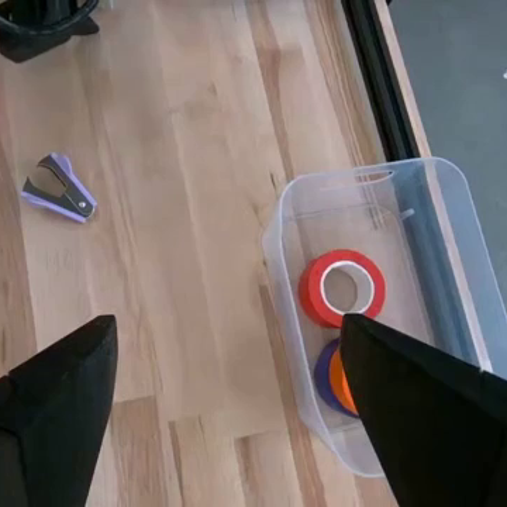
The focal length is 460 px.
Euclidean distance, fingertips → the red tape roll at pixel (x=348, y=261), in centimetres? Just the number.
27.2

